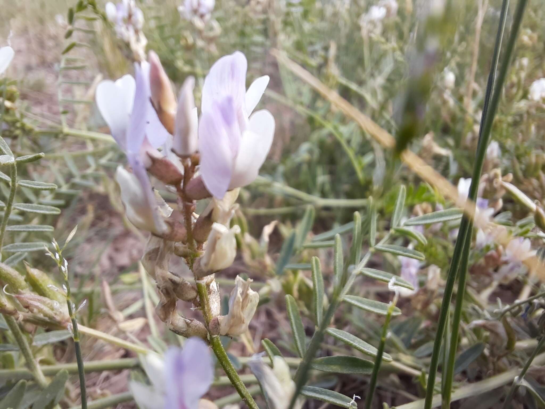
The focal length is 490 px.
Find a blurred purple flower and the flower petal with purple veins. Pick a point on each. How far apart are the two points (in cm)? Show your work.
Blurred purple flower: pixel (232, 126), depth ≈ 5.8 cm
Flower petal with purple veins: pixel (214, 154), depth ≈ 5.6 cm
Gap across the image ≈ 0.4 cm
Depth gap = 5.8 - 5.6 = 0.2 cm
Straight-line distance = √(gap across the image² + depth gap²) = √(0.4² + 0.2²) = 0.4 cm
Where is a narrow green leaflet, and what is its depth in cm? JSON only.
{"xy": [318, 290], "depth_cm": 7.7}
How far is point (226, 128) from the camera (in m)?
0.058
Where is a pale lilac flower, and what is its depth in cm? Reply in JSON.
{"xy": [135, 144], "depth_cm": 5.5}
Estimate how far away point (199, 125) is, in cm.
5.7
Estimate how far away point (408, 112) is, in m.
0.036
